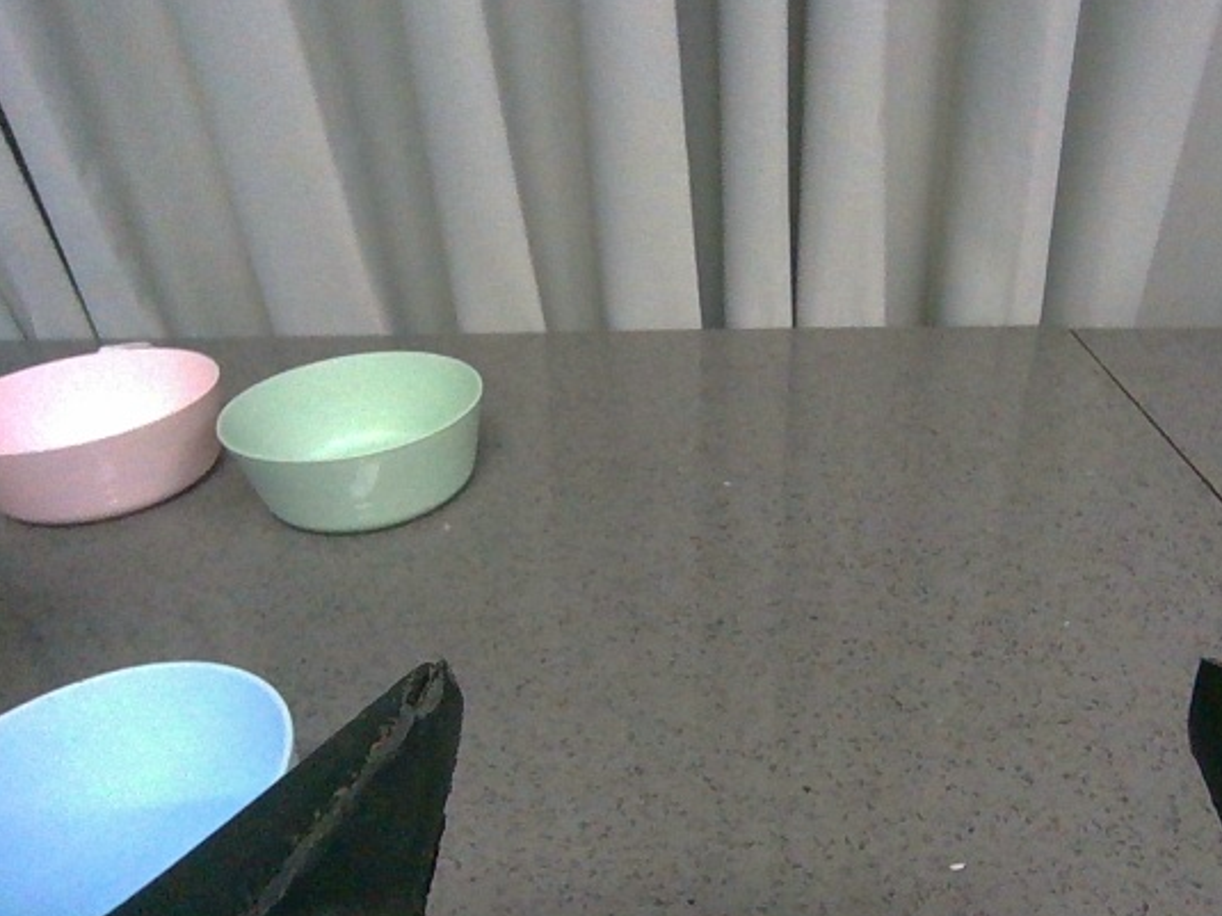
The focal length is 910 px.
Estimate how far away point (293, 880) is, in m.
0.067
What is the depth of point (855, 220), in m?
0.595
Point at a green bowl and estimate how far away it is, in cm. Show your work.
Pixel: (389, 471)
Edges: (222, 442), (476, 442)
Apparent size = 476 - 222 = 254 px
Physical size ~ 10.9 cm
Distance from the camera = focal length * physical size / apparent size = 910 * 10.9 / 254 = 39.1 cm
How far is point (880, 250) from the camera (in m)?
0.614
